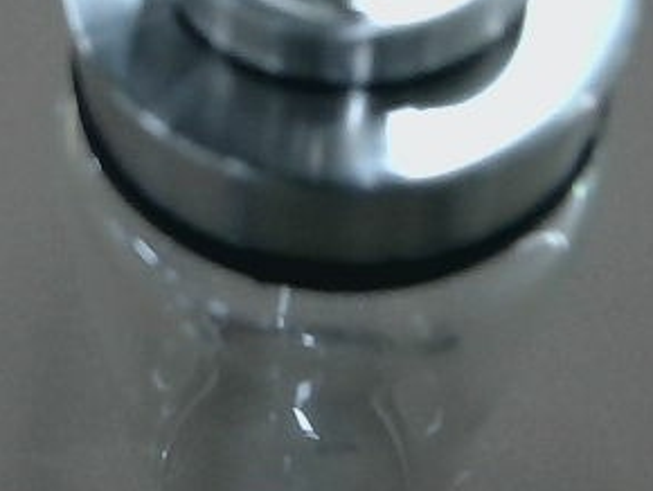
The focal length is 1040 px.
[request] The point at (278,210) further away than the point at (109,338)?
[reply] No.
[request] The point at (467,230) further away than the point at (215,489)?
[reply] No.
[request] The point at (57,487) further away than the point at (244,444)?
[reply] Yes.
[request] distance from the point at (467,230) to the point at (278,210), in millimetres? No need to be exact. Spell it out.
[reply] Twenty millimetres.
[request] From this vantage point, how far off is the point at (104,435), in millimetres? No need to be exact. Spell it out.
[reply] Two hundred thirty-five millimetres.
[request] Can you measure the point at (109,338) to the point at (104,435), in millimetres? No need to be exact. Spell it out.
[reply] Twenty-three millimetres.
